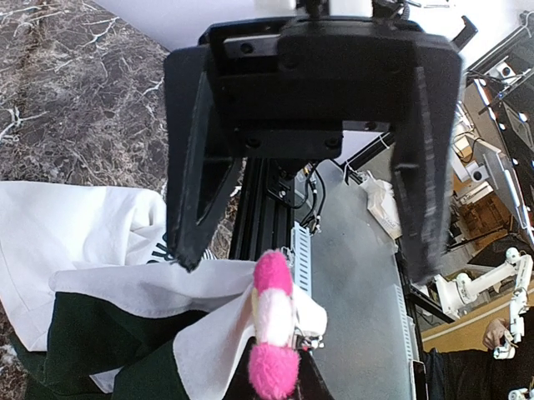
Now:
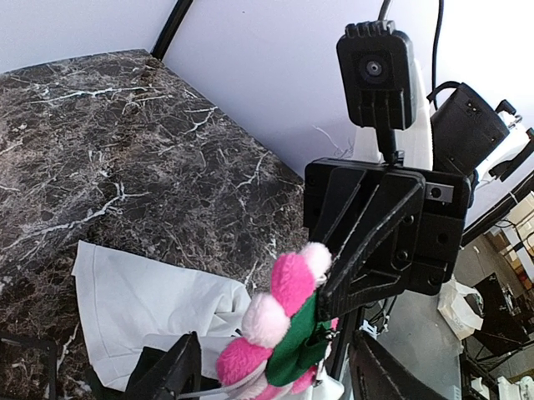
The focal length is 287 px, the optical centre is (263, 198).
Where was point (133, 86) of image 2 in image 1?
[25, 6]
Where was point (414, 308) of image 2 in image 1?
[344, 208]
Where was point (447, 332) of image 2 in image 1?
[380, 231]
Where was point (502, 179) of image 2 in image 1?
hidden
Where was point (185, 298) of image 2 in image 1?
[97, 220]
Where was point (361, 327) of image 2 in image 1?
[293, 229]
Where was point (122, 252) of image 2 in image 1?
[21, 182]
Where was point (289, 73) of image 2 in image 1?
out of view
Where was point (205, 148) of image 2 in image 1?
[106, 58]
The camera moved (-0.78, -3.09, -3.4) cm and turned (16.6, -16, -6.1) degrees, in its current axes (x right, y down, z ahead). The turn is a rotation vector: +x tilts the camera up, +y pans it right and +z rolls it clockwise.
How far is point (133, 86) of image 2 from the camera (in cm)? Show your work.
Same point in image 1: (25, 6)
Lens distortion: too large to triangulate
Depth ~ 54.9 cm
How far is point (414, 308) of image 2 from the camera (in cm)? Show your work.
Same point in image 1: (344, 208)
Lens distortion: too large to triangulate
Depth ~ 61.2 cm
